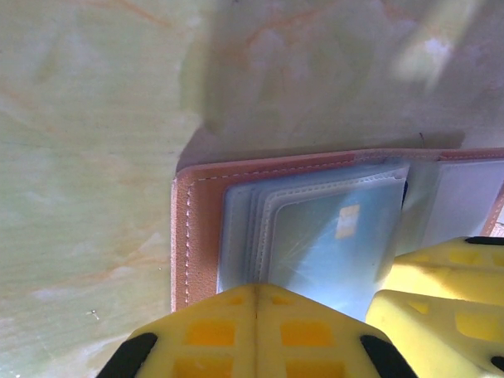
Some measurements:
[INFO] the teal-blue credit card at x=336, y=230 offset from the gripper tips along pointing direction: 0.9 cm
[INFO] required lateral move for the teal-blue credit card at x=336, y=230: right
